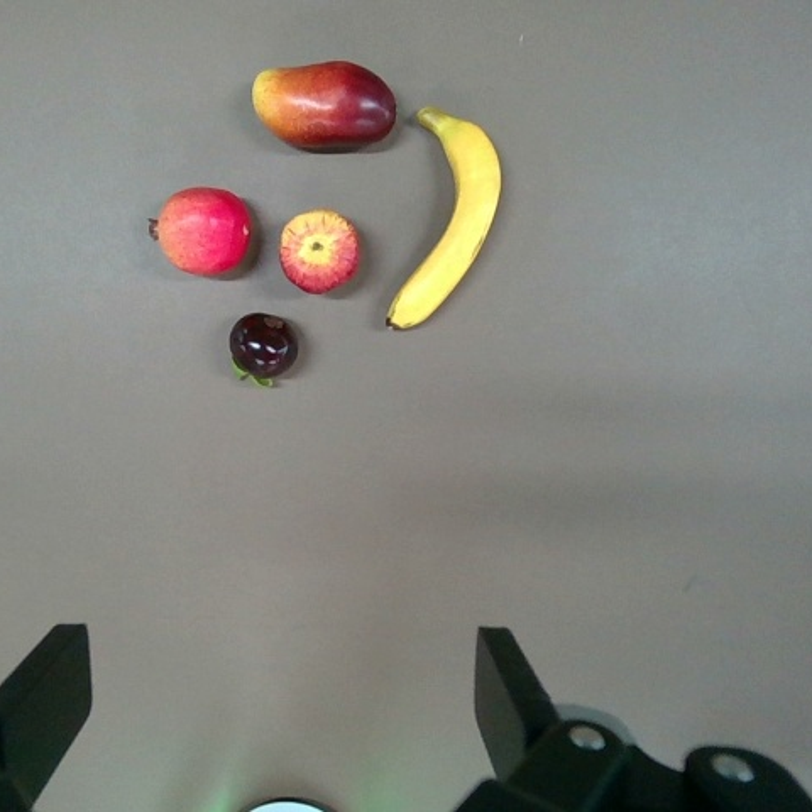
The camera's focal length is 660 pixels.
Q: Relative to the claw's center line in the wrist camera, how far up or down is the red fruit @ (x=200, y=229)?
A: up by 18.0 centimeters
Q: Does reaching the red fruit @ (x=200, y=229) mean moving the hand left or right?
A: left
Q: vertical gripper-frame offset to the small dark round fruit @ (x=263, y=342)?
A: up by 8.8 centimeters
Q: How far forward until the jaws are level with the red fruit @ (x=200, y=229)?
A: approximately 39.4 centimeters
Q: Approach-axis distance from fingertips to the small dark round fruit @ (x=263, y=342), please.
A: approximately 41.5 centimeters
Q: Compared with the jaws, is the small dark round fruit @ (x=263, y=342) on the left or the right?
A: left
